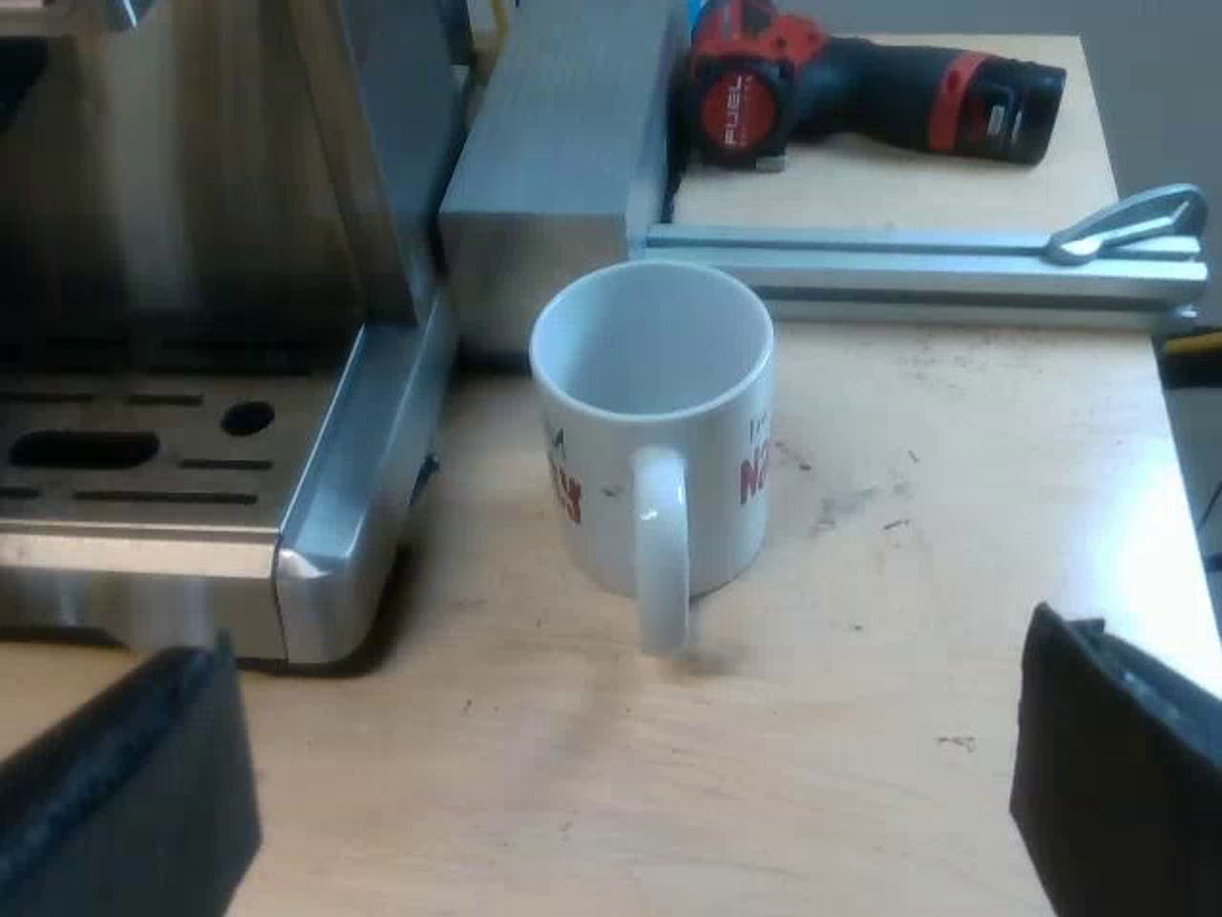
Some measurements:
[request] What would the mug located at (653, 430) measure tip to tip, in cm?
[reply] roughly 13.8 centimetres
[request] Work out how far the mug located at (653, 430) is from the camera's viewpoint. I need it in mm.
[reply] roughly 363 millimetres
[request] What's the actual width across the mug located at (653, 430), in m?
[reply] roughly 0.076 metres
